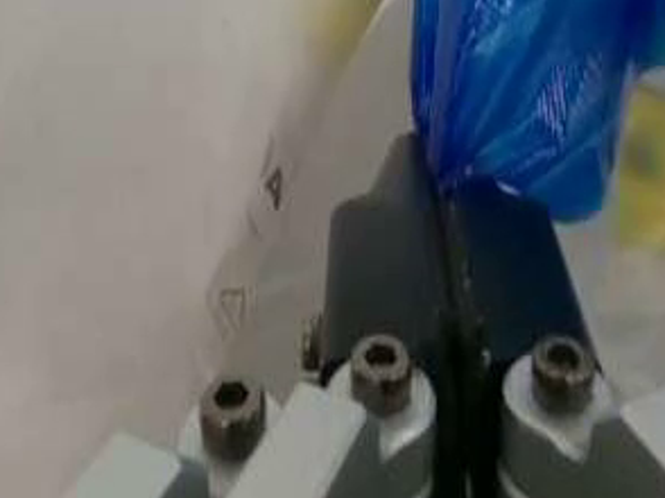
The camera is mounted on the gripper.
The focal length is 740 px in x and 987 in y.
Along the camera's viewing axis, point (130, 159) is 38.4 centimetres out.
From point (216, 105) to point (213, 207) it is 5.3 centimetres.
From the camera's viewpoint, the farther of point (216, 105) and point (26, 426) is point (26, 426).
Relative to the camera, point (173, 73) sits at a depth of 36.2 centimetres.
